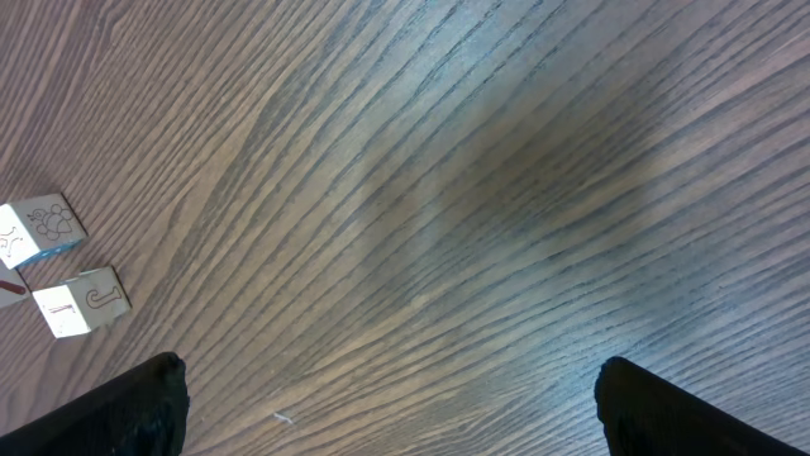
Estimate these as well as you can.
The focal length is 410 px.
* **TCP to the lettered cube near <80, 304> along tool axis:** 4.7in
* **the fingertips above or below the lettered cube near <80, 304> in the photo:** Below
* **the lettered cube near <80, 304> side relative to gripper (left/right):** Left
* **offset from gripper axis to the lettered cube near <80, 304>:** Left 7.3in; down 2.6in
